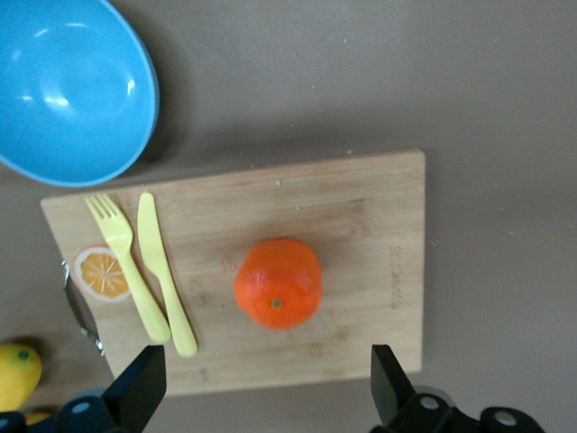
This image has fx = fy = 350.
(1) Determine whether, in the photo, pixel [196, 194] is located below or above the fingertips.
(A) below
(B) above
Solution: B
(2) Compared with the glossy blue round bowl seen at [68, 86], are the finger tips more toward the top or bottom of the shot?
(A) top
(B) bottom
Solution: B
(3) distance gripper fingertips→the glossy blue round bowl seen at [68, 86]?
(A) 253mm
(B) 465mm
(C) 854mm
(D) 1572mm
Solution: A
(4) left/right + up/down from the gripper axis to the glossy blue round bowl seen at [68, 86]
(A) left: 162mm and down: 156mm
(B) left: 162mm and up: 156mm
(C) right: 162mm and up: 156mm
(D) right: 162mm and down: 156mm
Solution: B
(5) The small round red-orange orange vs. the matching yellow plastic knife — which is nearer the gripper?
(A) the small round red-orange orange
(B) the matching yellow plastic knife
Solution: A
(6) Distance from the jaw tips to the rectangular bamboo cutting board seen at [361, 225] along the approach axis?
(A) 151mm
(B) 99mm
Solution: A
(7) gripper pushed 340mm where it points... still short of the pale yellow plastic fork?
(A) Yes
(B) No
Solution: B
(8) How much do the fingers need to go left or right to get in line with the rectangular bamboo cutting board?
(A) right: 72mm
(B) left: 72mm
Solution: A
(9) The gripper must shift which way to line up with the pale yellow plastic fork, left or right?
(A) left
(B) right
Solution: A
